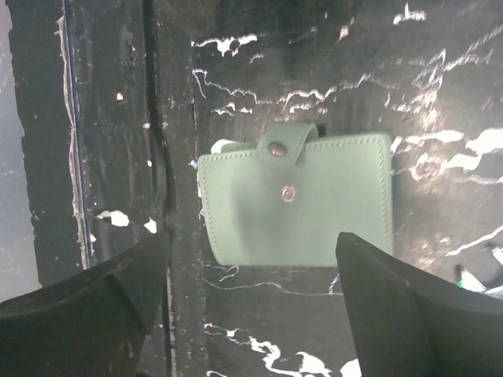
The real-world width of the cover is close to 109 mm.
